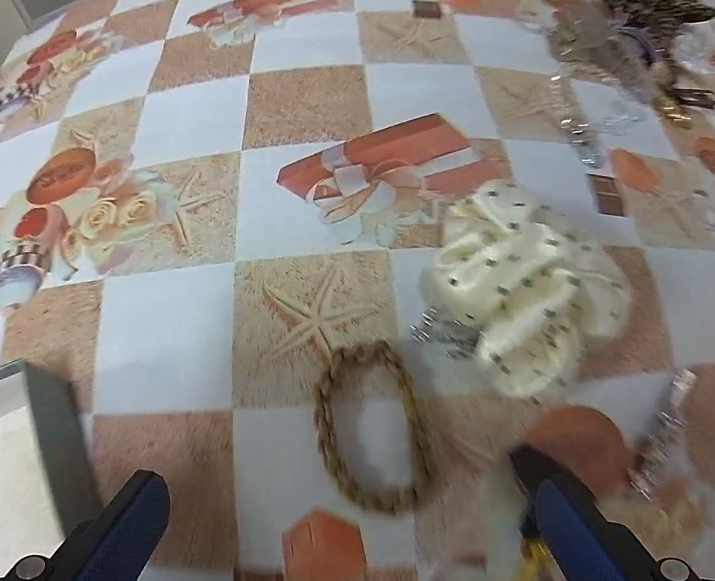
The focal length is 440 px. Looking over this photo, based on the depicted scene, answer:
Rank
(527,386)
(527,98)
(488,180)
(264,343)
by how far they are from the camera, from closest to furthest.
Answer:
(527,386)
(264,343)
(488,180)
(527,98)

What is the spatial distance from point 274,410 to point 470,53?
0.24 metres

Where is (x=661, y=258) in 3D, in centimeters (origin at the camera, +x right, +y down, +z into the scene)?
(15.8, -2.2, 19.0)

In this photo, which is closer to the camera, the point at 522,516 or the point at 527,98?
the point at 522,516

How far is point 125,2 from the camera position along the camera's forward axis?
28.4cm

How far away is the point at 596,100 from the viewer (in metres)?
0.23

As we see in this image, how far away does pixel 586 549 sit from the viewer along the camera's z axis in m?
0.07

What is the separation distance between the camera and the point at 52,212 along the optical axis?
0.664 feet

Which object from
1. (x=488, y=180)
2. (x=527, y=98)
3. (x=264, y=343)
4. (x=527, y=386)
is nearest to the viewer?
(x=527, y=386)

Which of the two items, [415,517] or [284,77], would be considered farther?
[284,77]

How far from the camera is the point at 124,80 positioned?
0.793 feet

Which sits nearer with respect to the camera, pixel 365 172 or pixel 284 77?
pixel 365 172

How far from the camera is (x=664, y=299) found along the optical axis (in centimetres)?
18.2

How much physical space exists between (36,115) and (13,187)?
6.7cm

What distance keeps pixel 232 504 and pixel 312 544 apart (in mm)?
34

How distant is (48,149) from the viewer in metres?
0.22

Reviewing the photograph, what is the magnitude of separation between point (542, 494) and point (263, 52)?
0.892 ft

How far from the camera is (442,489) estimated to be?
0.15m

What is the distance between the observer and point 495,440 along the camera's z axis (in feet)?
0.52

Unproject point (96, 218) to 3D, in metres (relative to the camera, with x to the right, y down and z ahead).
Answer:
(-0.135, -0.042, 0.199)

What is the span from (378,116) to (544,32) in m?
0.16

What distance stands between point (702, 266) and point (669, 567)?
19.9 cm

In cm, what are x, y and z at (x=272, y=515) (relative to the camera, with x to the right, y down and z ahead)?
(-3.2, 8.3, 14.6)
